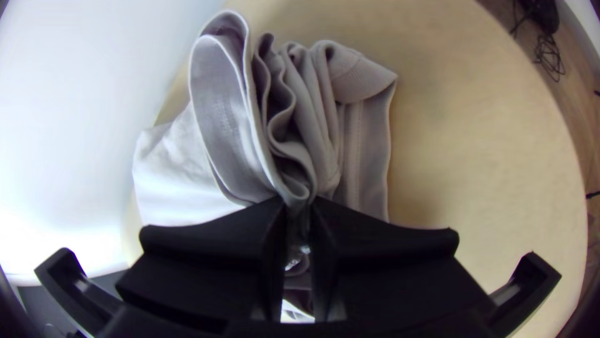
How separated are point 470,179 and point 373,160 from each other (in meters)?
0.058

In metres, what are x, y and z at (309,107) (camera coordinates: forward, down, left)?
(0.097, -0.016, -0.005)

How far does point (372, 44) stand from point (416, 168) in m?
0.074

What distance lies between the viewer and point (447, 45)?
89 mm

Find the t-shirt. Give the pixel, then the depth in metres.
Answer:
(356,144), 0.104 metres

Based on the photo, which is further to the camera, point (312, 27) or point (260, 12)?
point (260, 12)

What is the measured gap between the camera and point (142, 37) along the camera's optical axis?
0.609 feet

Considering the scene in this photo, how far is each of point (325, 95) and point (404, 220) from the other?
0.081m

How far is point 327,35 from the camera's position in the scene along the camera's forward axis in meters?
0.125

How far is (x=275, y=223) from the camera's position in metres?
0.066

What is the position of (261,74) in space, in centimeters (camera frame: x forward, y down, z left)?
(9.9, -3.3, 1.8)

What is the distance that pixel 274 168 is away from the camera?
0.094 m

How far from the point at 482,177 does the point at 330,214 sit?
8.7cm

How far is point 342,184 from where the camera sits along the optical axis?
0.105 m

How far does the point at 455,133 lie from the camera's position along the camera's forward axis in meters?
0.091

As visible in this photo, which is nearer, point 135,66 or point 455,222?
point 455,222

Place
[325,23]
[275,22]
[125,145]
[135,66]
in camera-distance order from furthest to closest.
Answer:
[125,145] → [135,66] → [275,22] → [325,23]

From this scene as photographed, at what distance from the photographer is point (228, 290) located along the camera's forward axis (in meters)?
0.032
